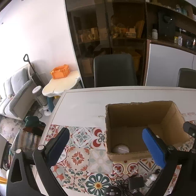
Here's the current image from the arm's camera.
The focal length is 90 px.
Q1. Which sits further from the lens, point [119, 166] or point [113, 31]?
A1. Point [113, 31]

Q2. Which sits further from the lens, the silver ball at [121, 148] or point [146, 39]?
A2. Point [146, 39]

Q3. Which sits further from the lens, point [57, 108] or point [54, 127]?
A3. Point [57, 108]

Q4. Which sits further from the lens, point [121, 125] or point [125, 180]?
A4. Point [121, 125]

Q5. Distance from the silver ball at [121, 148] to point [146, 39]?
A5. 41.4 inches

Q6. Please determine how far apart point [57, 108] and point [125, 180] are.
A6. 20.6 inches

